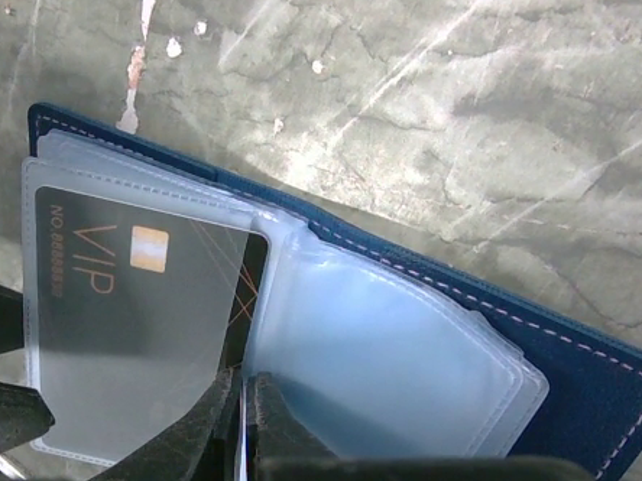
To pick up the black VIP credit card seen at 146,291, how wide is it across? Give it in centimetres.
Approx. 5.4 cm.

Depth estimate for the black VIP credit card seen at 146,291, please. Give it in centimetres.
Approx. 14.1 cm.

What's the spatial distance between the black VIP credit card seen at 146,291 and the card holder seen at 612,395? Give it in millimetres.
Approx. 104 mm.

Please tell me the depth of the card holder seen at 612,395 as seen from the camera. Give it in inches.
Approx. 4.3 in.

